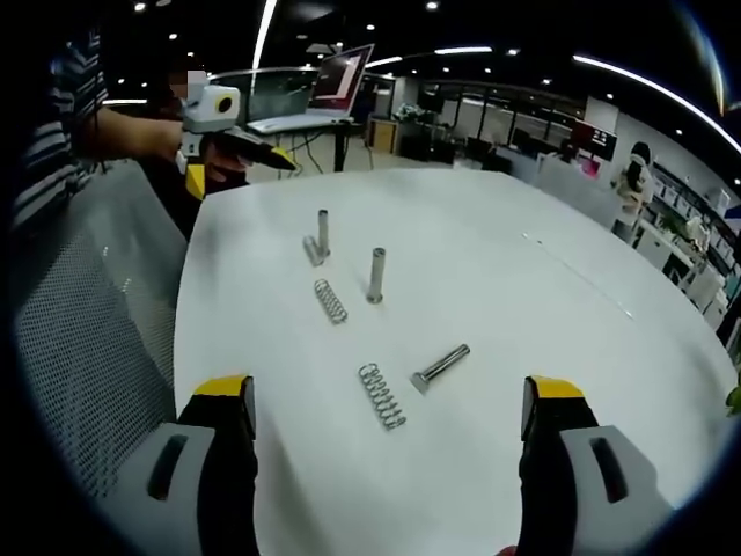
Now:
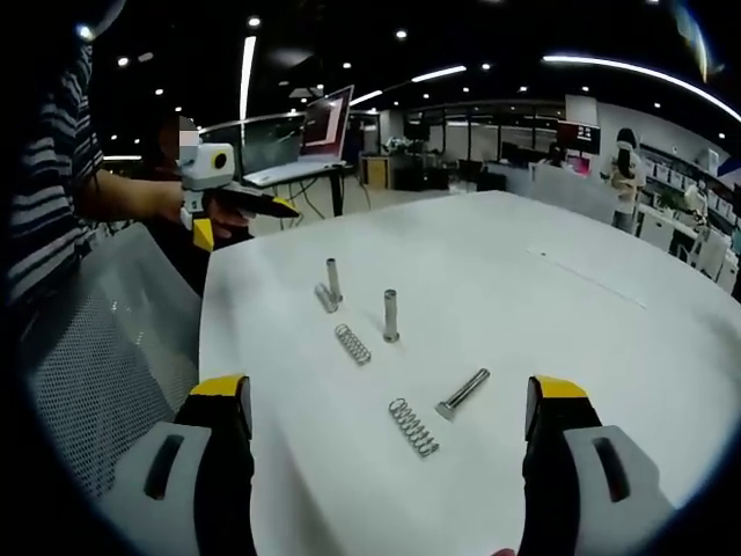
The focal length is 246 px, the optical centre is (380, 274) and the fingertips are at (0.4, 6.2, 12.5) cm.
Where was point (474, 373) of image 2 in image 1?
[454, 348]
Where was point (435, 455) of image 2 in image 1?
[402, 429]
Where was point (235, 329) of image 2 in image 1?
[217, 273]
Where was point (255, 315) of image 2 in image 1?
[239, 261]
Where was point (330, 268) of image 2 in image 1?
[321, 220]
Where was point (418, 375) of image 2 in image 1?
[396, 340]
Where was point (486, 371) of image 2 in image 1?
[467, 347]
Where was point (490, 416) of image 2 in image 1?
[465, 394]
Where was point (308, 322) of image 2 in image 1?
[291, 274]
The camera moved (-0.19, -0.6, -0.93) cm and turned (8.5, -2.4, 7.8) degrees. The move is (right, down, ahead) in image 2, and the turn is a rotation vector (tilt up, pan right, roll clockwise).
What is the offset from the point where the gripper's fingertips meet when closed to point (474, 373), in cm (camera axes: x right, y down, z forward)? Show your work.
Match in image 1: (454, 348)
Lens distortion: too large to triangulate
Depth ≈ 20.3 cm
Right of the camera ≈ 8.8 cm
Down from the camera ≈ 9.3 cm
Offset = (right, down, depth) − fingertips = (8.8, 9.3, 20.3) − (0.4, 6.2, 12.5) = (8.4, 3.1, 7.8) cm
Would the fingertips close on that exact spot? no
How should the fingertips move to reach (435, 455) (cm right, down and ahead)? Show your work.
Match in image 1: (402, 429)
Lens distortion: too large to triangulate
Depth ≈ 13.8 cm
Right of the camera ≈ 4.0 cm
Down from the camera ≈ 13.1 cm
Offset = (right, down, depth) − fingertips = (4.0, 13.1, 13.8) − (0.4, 6.2, 12.5) = (3.6, 6.9, 1.3) cm
Would the fingertips close on that exact spot? no
